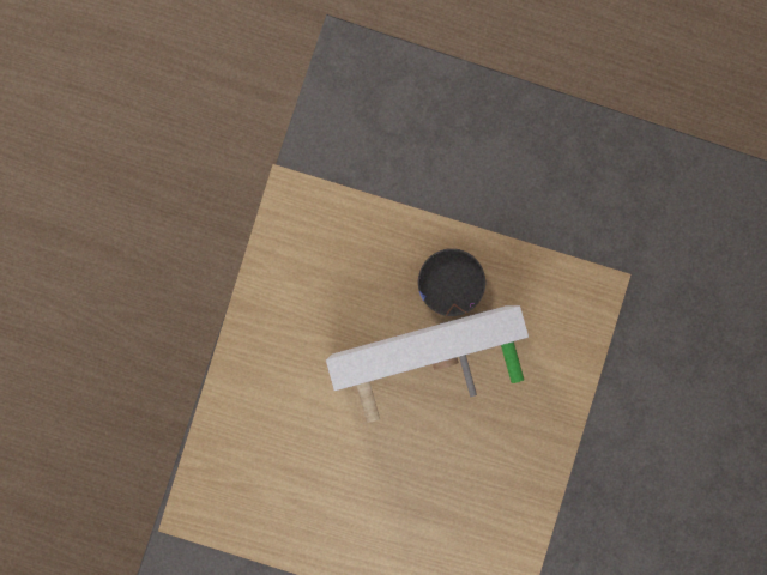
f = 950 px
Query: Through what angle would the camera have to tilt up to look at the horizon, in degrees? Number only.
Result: 89
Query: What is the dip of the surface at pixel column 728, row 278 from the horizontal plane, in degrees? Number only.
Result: 0
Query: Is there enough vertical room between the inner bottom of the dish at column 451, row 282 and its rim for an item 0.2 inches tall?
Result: yes
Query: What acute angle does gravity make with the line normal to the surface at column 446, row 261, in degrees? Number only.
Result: 0
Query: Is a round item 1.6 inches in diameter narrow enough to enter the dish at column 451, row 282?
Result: yes
